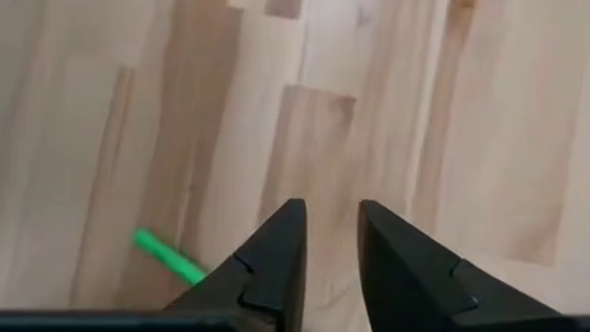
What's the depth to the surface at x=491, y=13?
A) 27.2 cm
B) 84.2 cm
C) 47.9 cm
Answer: A)
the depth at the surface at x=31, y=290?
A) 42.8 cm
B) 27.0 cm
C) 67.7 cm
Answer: B)
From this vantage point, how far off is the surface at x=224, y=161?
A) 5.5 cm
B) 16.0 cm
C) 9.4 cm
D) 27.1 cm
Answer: D)
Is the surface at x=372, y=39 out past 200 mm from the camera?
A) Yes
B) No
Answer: A)
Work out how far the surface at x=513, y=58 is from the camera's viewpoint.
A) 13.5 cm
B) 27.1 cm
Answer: B)
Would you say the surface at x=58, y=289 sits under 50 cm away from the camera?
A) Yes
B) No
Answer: A)
